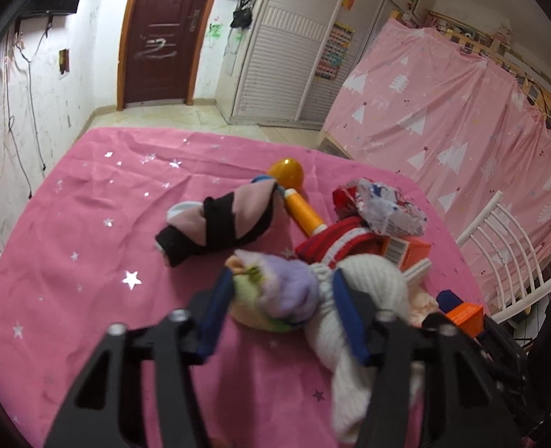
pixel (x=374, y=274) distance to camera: 4.2 inches.
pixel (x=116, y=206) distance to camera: 6.3 inches.
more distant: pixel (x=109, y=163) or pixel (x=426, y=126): Pixel (x=426, y=126).
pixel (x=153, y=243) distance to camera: 5.9 inches.
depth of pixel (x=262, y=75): 68.5 inches.
